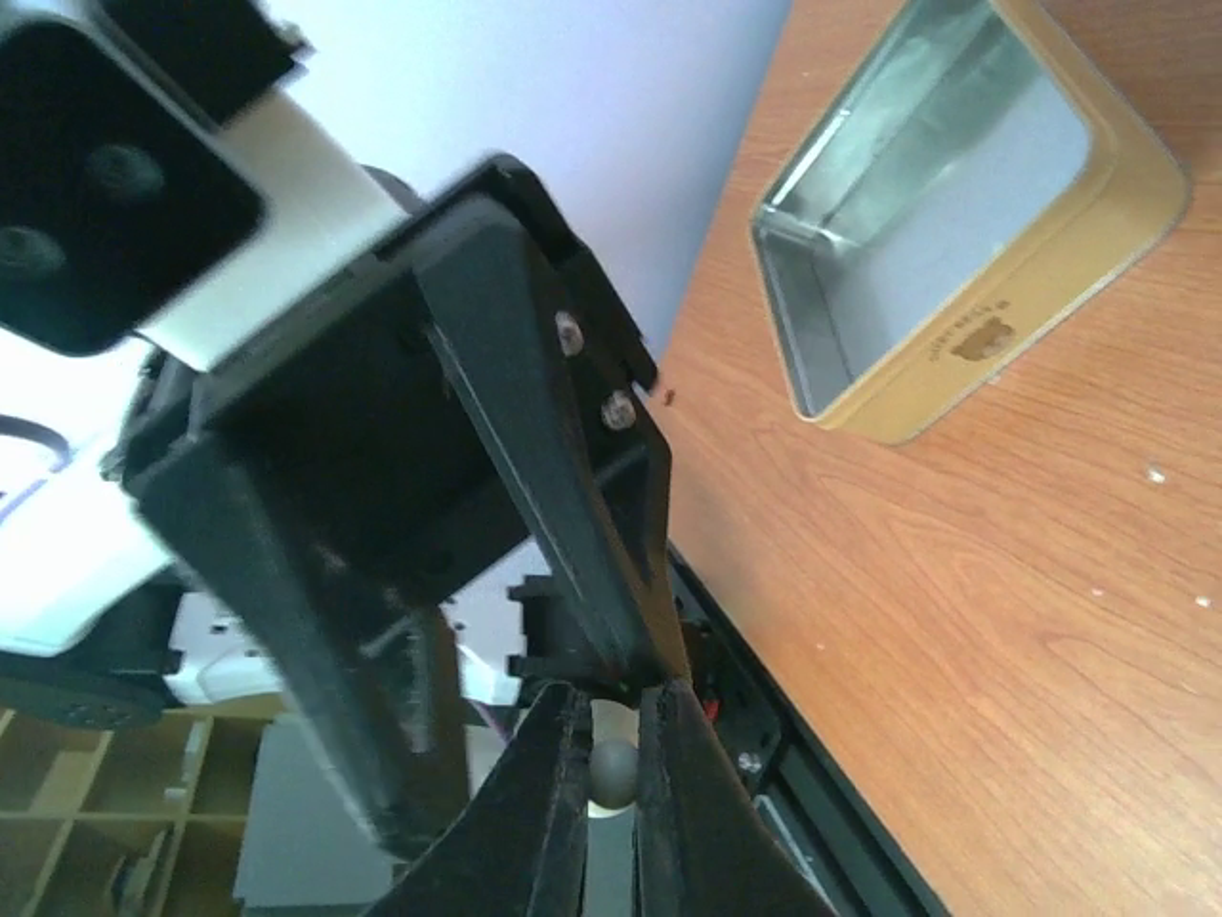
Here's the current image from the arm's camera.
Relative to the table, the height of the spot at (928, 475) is 0.0 inches.
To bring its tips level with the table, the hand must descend 9.8 inches.
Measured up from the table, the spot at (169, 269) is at 12.5 inches.
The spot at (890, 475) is 0.0 inches above the table.
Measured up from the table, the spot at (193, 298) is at 12.4 inches.
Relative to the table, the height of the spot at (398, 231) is 11.2 inches.
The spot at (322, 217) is 11.7 inches above the table.
